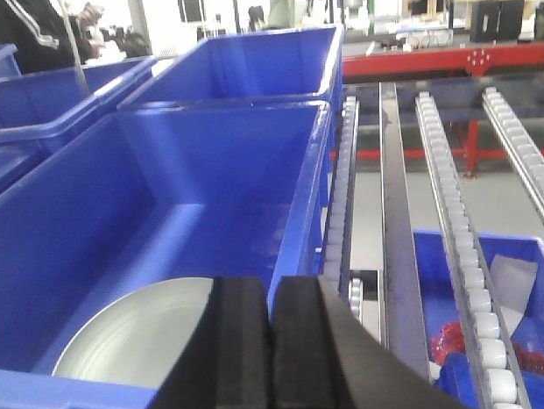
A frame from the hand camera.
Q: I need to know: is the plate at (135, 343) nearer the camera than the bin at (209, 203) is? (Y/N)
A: Y
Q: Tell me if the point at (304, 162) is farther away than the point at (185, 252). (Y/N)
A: N
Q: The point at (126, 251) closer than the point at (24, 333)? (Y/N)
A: N
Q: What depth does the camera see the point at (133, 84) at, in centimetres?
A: 75.5 centimeters
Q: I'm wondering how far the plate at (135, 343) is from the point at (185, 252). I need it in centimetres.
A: 20.8 centimeters
